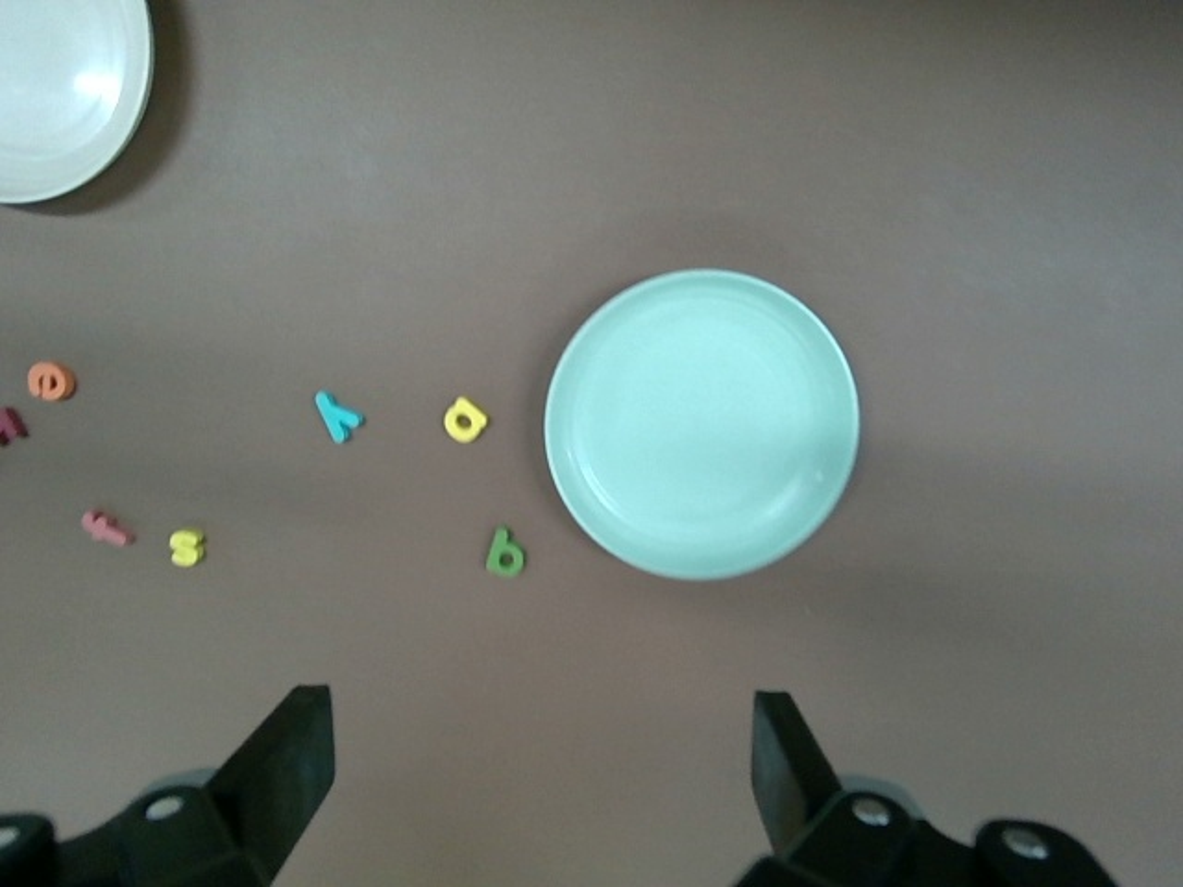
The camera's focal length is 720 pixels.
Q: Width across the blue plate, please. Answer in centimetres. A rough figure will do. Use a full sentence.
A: For the blue plate, the width is 20 cm.
